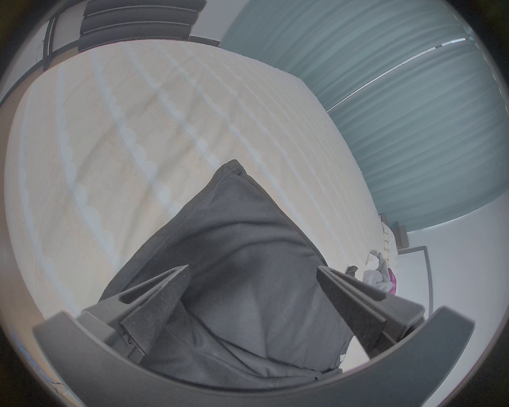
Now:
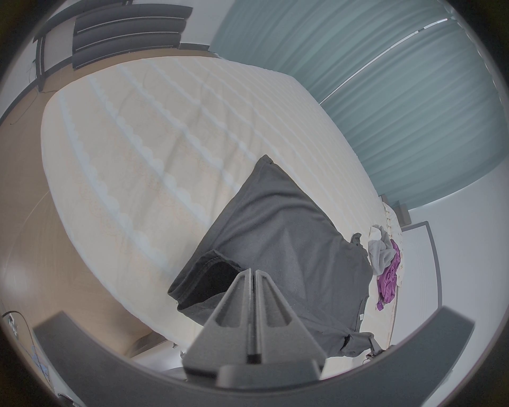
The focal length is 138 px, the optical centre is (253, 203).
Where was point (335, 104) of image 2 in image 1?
[343, 114]
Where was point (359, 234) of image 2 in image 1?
[355, 268]
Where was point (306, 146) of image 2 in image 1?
[303, 153]
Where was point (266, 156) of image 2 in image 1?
[234, 162]
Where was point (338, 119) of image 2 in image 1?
[344, 130]
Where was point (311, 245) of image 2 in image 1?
[287, 294]
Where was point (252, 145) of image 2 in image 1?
[218, 145]
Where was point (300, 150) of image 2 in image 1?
[294, 158]
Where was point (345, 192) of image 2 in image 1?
[345, 214]
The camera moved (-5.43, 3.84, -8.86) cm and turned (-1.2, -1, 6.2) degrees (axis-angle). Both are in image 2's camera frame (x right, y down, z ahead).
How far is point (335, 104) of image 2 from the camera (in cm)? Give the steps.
Match in image 1: (343, 114)
Lens distortion: too large to triangulate
Depth ≈ 105.6 cm
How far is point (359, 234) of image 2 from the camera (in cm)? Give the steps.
Match in image 1: (355, 268)
Lens distortion: too large to triangulate
Depth ≈ 40.6 cm
